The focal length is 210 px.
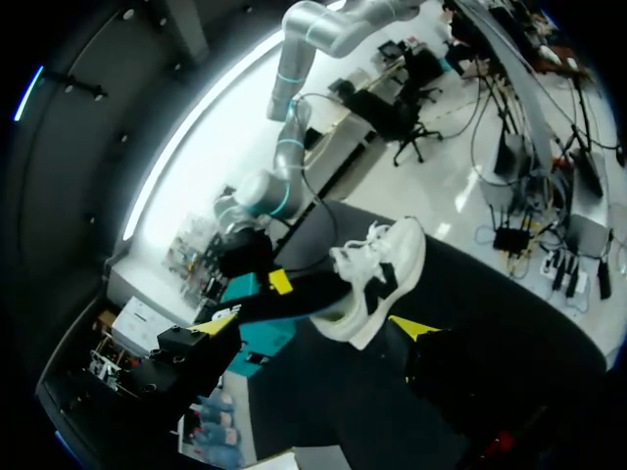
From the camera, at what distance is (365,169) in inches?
108.44

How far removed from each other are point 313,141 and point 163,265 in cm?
336.3

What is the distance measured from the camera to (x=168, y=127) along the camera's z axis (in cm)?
212.7

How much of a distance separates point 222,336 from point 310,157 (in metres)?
2.770

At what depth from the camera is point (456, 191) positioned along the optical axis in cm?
125.0

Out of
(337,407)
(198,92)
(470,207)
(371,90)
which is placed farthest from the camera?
(371,90)

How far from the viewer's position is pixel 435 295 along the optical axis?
304 mm

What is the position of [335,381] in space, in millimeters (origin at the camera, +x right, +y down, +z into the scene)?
(43, 286, 349)

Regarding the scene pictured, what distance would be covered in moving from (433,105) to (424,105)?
28.0cm

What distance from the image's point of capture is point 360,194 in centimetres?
249.0

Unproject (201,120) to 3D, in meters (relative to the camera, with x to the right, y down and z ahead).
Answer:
(-1.784, -1.889, 2.515)

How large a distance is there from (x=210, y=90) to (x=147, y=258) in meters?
3.080

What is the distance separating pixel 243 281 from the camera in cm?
88.4

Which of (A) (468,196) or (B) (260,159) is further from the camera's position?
(B) (260,159)

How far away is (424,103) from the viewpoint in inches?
95.44

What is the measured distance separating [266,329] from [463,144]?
2.064m

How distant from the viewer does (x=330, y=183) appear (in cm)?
339.1

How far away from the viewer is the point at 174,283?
10.487 feet

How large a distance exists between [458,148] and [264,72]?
3019mm

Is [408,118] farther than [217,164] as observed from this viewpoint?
No

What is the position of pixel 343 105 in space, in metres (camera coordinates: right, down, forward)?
(0.285, -1.324, 1.704)

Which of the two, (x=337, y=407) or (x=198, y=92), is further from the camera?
(x=198, y=92)

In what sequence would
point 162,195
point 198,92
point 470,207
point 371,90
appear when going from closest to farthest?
point 470,207, point 198,92, point 371,90, point 162,195
